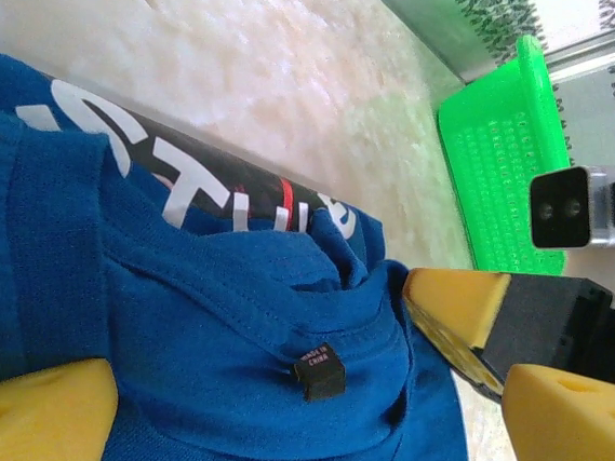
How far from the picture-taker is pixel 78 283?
90 mm

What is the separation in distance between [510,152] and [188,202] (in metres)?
0.353

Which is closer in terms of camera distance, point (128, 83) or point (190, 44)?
point (128, 83)

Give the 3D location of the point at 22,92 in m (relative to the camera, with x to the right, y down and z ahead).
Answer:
(-0.070, -0.034, 0.103)

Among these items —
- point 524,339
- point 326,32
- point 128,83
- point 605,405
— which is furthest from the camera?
point 326,32

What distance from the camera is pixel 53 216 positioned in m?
0.090

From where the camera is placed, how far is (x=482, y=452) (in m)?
0.395

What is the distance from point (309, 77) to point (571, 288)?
0.177 metres

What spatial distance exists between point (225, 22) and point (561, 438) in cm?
20.1

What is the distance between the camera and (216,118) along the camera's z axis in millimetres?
184

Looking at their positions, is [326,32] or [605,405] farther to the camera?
[326,32]

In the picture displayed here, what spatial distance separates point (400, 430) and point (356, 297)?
5.4 cm

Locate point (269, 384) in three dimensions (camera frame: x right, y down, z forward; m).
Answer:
(-0.011, 0.044, 0.120)

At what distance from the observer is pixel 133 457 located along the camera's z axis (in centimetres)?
9.6

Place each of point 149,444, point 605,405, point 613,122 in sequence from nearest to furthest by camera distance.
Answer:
point 605,405, point 149,444, point 613,122

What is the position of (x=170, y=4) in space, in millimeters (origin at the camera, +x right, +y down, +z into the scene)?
(-56, -93, 172)

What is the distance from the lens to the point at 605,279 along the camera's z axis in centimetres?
20.7

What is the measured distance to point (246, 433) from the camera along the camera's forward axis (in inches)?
4.46

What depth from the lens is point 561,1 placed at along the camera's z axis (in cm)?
50.1

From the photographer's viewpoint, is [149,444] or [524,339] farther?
[524,339]

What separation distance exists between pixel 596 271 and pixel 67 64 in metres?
0.245

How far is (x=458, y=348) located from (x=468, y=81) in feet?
1.979

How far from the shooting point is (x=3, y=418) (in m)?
0.067
